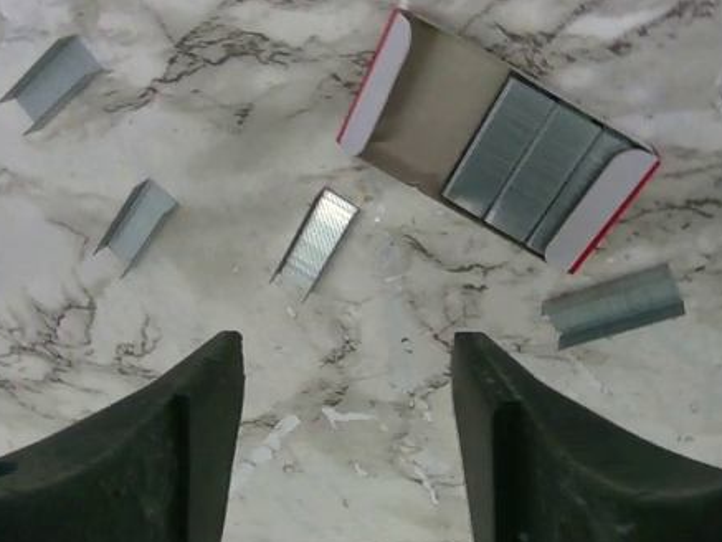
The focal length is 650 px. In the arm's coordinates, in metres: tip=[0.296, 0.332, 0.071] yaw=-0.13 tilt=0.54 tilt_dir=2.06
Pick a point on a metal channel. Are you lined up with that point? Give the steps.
Metal channel: pixel (633, 301)
Spot straight below the gripper: (411, 251)
Offset right in the image ≈ 0.065 m
Offset up in the image ≈ -0.008 m
Image right, in the arm's axes = (cos(yaw), sin(yaw)) = (cos(-0.13), sin(-0.13)) = (0.992, -0.130)
Image up, in the arm's axes = (-sin(yaw), cos(yaw)) = (0.130, 0.992)
Move = offset right × image right + offset up × image up = 0.065 × (0.992, -0.130) + (-0.008) × (0.130, 0.992) = (0.063, -0.016) m
Goal = tip + move = (0.296, 0.332) + (0.063, -0.016) = (0.359, 0.316) m
Distance to move = √(0.063² + (-0.016)²) = 0.065 m
Lined up (within 0.02 m)? 0.065 ≥ 0.02, so no
